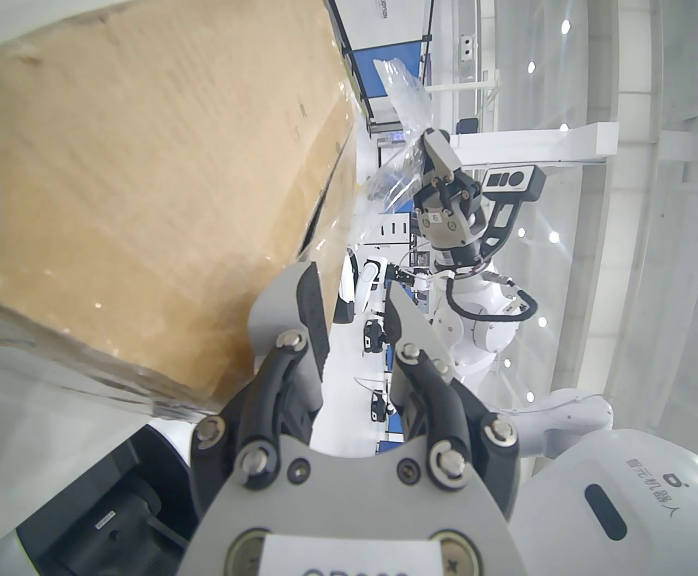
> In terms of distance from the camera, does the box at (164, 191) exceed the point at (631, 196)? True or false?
False
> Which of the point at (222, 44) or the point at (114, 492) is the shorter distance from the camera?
point at (222, 44)
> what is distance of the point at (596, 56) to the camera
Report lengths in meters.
3.74
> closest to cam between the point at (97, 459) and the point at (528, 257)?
point at (97, 459)
